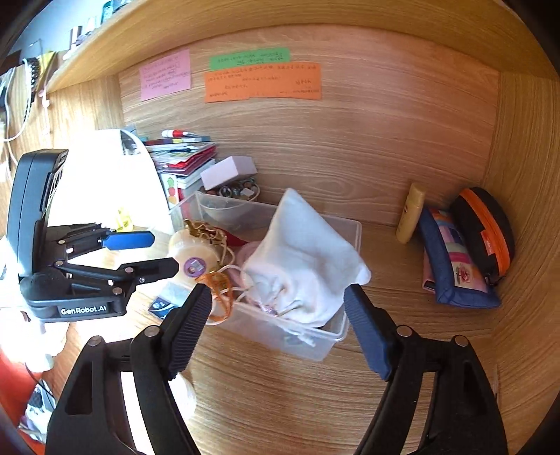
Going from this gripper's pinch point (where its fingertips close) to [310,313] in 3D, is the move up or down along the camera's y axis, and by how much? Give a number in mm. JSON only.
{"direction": "down", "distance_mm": 24}

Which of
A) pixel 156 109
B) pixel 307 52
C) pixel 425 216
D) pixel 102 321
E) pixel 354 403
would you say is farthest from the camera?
pixel 156 109

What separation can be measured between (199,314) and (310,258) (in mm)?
94

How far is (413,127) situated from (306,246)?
0.275m

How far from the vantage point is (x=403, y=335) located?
0.065m

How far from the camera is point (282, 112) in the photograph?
0.315m

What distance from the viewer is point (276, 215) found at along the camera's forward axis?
174 mm

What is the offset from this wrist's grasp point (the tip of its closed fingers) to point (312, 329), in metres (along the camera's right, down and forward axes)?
(0.025, 0.036, 0.020)

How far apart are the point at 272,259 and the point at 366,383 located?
0.161 metres

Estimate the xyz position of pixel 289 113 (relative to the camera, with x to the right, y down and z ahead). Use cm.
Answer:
(2.0, -19.4, 31.2)

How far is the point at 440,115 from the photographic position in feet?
0.747

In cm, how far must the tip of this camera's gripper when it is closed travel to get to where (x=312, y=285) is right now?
3.3

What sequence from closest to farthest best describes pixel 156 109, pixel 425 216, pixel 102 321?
1. pixel 102 321
2. pixel 425 216
3. pixel 156 109

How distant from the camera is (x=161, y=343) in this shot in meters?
0.065

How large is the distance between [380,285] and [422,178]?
0.200 meters

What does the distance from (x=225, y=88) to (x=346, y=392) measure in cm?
46.1

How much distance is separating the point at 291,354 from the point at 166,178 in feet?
1.057

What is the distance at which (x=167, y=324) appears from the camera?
74mm

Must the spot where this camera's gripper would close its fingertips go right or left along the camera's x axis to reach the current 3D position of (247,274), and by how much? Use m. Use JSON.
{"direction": "left", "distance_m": 0.026}

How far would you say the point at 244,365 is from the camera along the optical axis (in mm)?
189

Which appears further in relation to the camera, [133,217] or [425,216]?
[133,217]

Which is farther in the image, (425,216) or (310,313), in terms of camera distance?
(425,216)

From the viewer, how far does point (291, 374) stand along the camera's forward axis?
7.13 inches

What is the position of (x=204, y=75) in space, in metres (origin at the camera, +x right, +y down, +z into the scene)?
(-0.130, -0.282, 0.297)

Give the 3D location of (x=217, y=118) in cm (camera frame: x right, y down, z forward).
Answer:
(-11.0, -21.1, 34.8)

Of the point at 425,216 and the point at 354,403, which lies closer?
the point at 354,403

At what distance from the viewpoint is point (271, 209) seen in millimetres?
290
